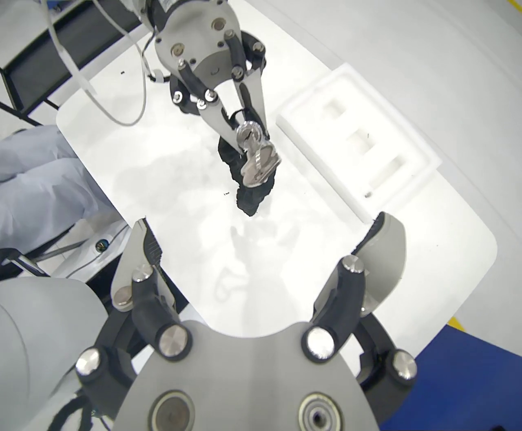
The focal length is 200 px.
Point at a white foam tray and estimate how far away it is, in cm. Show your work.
Position in the image: (361, 144)
Edges: (311, 87), (409, 198)
Span in pixels = √((409 - 311)² + (198 - 87)²) = 148 px
Physical span ≈ 31.1 cm
Depth = focal length · physical span / span in pixels = 200 · 31.1 / 148 = 42.0 cm
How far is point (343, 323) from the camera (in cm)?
6.4
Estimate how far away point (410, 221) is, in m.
0.41
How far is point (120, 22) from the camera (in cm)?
71.1
